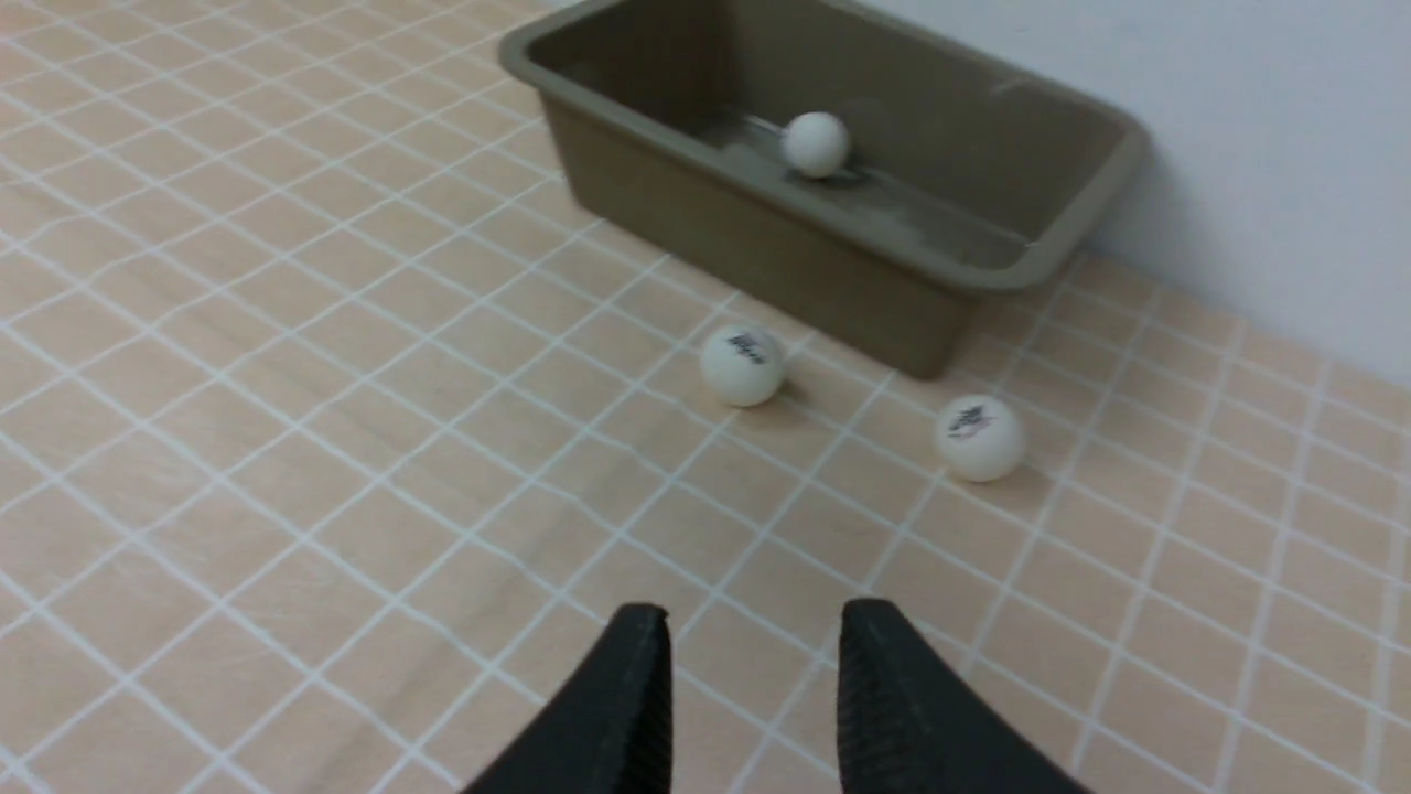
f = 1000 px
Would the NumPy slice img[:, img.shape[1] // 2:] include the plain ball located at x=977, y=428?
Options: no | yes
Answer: yes
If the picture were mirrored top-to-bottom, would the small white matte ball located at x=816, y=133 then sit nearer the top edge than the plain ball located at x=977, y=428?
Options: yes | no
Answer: no
